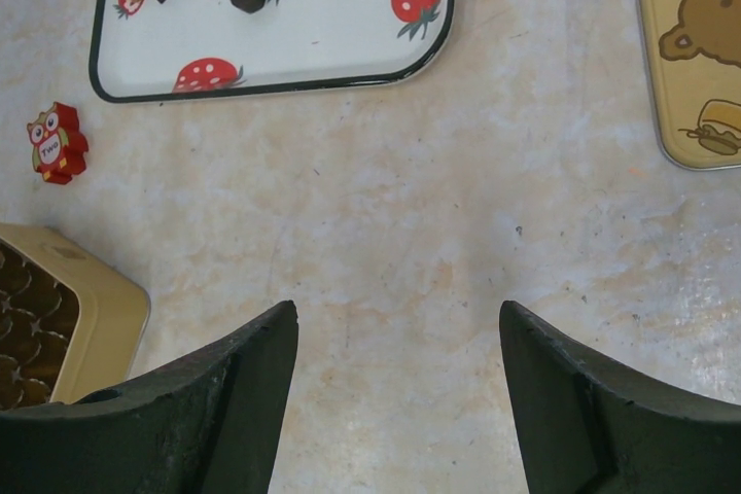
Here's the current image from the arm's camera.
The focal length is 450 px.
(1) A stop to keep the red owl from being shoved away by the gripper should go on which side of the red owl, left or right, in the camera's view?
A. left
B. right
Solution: A
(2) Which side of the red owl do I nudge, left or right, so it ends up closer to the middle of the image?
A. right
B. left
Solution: B
